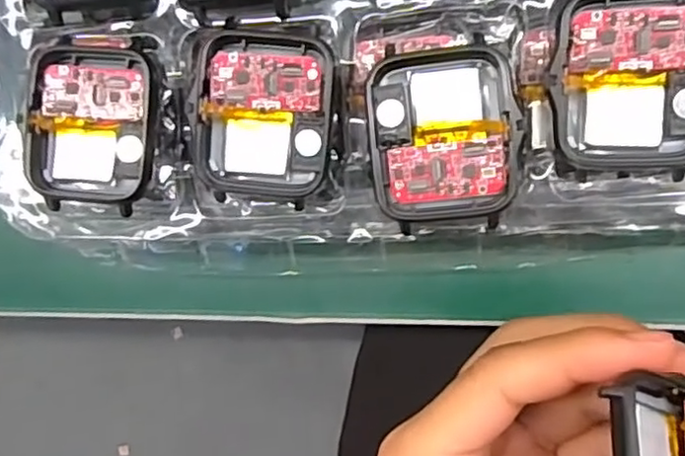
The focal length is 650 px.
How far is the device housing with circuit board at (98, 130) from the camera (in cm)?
18.4
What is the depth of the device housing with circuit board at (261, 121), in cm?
17.8
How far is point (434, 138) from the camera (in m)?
0.164
